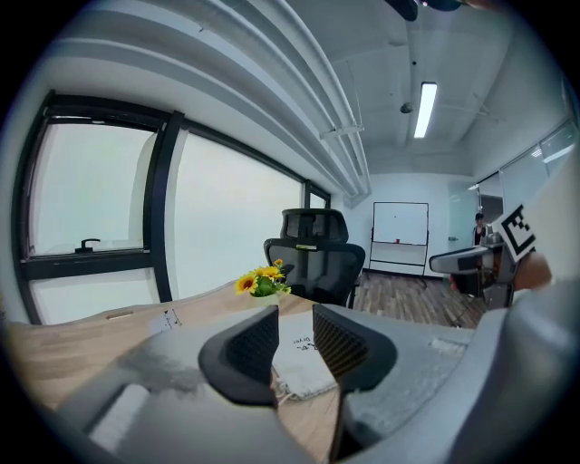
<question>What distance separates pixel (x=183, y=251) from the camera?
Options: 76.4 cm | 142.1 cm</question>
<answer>76.4 cm</answer>
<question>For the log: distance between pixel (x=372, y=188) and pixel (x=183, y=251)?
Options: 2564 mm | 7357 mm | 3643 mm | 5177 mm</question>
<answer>3643 mm</answer>
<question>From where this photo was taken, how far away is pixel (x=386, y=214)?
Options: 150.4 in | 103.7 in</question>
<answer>103.7 in</answer>
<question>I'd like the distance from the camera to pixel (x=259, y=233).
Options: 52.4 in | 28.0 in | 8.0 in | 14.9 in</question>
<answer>52.4 in</answer>
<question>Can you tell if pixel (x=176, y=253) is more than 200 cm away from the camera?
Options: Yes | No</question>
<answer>No</answer>
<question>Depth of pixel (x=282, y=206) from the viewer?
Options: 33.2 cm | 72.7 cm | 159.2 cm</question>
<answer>159.2 cm</answer>
